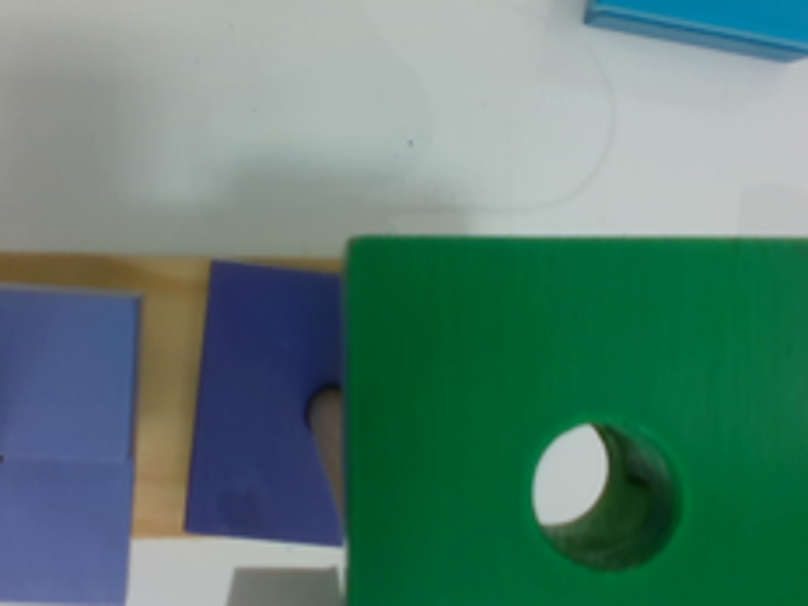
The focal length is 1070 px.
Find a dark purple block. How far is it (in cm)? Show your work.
Location: (274, 320)
Endpoints: (262, 539), (288, 270)
Size in pixels = sqrt((288 - 262)^2 + (539 - 270)^2) = 270 px
Physical size ≈ 7.8 cm
Distance = focal length * physical size / size in pixels = 1070 * 7.8 / 270 = 30.9 cm
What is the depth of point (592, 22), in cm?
33.1
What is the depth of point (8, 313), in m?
0.245
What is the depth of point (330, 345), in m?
0.306
